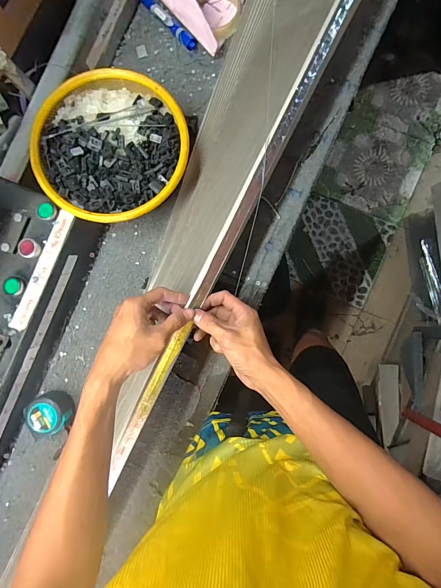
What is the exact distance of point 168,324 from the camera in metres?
0.40

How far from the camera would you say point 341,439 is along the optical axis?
0.36 m

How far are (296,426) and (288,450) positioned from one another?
0.05 meters

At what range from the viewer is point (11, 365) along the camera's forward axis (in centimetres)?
47.9

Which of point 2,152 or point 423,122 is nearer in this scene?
point 2,152

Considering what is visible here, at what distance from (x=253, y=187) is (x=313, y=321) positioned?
3.286ft

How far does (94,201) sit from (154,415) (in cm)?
35.4

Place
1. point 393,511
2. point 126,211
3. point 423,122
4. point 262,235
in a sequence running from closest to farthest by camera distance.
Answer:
point 393,511 → point 126,211 → point 262,235 → point 423,122

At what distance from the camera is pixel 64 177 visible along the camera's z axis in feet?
1.58

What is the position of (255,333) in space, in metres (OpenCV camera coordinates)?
(0.046, 0.050, 0.413)

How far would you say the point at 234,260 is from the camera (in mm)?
537

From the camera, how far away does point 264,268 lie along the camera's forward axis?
0.53 meters

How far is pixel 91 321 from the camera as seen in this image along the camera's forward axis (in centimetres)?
55.5

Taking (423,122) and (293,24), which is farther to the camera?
(423,122)

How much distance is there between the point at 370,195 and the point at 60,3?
126.6 cm

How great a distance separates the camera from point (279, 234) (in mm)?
526

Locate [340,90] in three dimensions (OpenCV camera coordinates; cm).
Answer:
(19.9, -33.7, 52.1)

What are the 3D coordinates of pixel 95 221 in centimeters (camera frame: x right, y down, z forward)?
(-18.8, -11.0, 47.8)

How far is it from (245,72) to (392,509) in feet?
2.02

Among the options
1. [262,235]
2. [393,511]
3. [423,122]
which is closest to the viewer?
[393,511]

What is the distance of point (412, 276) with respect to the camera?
47.35 inches

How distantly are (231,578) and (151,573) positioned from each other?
66 mm

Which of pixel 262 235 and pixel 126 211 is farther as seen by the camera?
pixel 262 235
